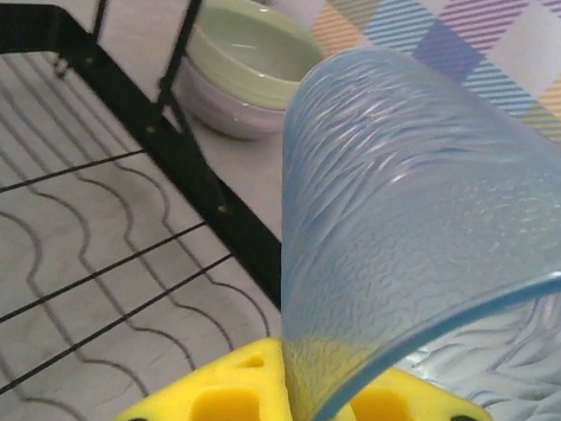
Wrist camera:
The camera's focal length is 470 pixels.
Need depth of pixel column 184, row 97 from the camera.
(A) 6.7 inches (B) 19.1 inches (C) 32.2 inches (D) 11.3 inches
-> B
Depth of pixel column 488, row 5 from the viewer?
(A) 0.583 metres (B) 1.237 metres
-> A
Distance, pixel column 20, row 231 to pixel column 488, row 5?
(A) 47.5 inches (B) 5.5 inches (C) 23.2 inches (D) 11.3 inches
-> C
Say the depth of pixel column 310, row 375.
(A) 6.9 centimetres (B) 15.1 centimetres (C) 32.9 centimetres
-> A
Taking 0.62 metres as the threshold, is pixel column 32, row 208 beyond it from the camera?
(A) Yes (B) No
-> B
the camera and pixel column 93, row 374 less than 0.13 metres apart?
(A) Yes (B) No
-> B
